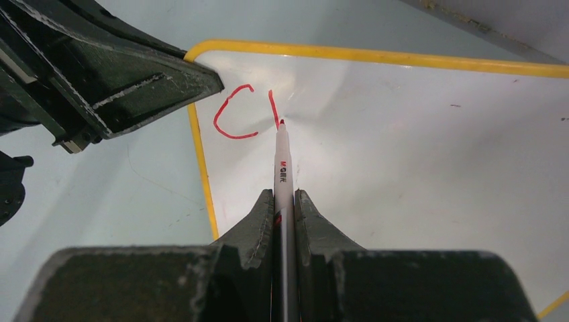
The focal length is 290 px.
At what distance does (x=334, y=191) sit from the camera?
0.239 m

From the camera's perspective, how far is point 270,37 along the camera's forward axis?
1.386 feet

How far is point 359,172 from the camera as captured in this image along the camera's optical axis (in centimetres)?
22.5

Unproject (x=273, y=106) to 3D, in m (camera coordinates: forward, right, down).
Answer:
(0.198, -0.009, -0.038)

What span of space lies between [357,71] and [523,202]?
172 millimetres

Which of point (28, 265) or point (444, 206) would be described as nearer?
point (444, 206)

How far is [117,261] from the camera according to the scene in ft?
0.109

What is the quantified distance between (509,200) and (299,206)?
204 mm

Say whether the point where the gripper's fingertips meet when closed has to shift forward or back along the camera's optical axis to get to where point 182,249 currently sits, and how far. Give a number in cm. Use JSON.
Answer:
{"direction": "back", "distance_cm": 11.5}

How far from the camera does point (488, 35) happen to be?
411mm

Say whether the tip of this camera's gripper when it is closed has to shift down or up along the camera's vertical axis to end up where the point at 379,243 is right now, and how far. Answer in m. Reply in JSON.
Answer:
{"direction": "down", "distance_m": 0.059}

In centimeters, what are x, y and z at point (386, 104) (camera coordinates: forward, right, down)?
(18.9, 6.5, -3.8)

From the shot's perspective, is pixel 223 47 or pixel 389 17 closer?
pixel 223 47

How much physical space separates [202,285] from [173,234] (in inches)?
15.01

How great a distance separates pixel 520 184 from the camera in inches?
8.43

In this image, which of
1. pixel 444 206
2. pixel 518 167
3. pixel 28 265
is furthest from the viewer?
pixel 28 265

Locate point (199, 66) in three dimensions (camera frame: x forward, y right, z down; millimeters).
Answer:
(185, -56, -61)

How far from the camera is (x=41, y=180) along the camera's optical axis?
1.306ft

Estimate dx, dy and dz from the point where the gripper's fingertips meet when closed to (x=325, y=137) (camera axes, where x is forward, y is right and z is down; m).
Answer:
(0.060, 0.029, -0.035)

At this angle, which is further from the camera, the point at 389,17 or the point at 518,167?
the point at 389,17

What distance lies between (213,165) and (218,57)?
0.089 m

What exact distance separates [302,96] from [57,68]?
0.147 m

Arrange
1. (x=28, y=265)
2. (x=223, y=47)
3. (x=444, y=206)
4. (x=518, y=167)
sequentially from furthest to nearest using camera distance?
(x=28, y=265), (x=444, y=206), (x=518, y=167), (x=223, y=47)

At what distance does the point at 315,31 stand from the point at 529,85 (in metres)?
0.308

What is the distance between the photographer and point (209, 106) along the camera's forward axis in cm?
20.3

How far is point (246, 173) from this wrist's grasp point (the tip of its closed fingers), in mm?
93

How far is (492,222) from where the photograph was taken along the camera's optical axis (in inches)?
9.43
